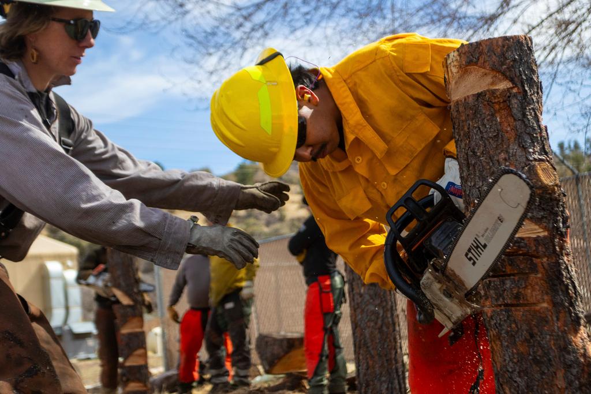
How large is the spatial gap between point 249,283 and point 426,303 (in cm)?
475

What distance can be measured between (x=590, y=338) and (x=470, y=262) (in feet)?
1.46

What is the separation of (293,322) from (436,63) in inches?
254

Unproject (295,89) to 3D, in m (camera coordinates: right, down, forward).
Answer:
(0.00, -0.49, 2.66)

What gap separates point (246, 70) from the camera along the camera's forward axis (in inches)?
103

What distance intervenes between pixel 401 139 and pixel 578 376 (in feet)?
3.89

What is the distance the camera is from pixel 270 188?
3.30 metres

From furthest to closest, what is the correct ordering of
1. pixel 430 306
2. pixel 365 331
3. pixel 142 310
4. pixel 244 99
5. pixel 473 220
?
pixel 142 310 → pixel 365 331 → pixel 244 99 → pixel 430 306 → pixel 473 220

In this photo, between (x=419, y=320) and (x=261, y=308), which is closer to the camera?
(x=419, y=320)

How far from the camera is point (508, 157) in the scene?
75.1 inches

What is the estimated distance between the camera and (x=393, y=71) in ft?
8.30

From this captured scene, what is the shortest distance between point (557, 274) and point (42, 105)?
2.36 metres

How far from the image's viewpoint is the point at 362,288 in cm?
442

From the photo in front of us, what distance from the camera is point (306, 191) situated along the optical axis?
10.1 ft

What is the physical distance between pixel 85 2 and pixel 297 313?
624 centimetres

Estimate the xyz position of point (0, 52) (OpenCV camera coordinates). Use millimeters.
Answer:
(-1396, -685, 2777)

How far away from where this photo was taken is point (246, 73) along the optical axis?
2605 mm

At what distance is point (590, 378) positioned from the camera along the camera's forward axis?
179 centimetres

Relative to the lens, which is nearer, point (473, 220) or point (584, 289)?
point (473, 220)

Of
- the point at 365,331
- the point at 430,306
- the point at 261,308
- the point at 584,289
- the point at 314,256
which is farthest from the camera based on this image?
the point at 261,308

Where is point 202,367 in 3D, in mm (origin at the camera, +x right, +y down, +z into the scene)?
(-1172, 2161, 7426)

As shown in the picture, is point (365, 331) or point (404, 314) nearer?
point (365, 331)

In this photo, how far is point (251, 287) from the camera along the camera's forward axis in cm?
679
